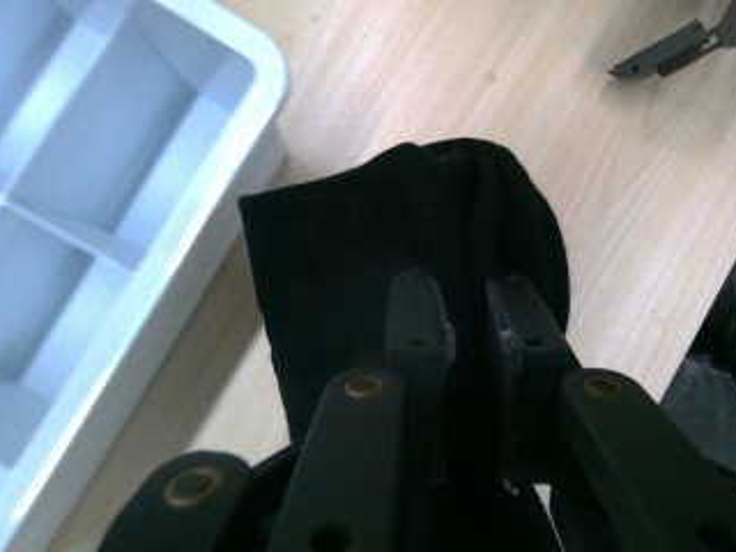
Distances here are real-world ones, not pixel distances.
The Euclidean distance from the spot at pixel (290, 284) to the spot at pixel (585, 461) measures 9.7 centimeters.
The straight-line distance between the spot at pixel (127, 226) and the spot at pixel (28, 311) is 5.0 centimeters.
The distance between the lens and the spot at pixel (35, 332) is 21.4 centimeters.
From where the picture was taken, the spot at pixel (585, 461) is about 6.1 centimeters away.
The camera sees the spot at pixel (290, 284) at a depth of 14.2 centimeters.
In camera coordinates, the spot at pixel (28, 311) has a depth of 20.7 centimeters.
Measured from the camera, the spot at pixel (127, 226) is 22.4 centimeters away.
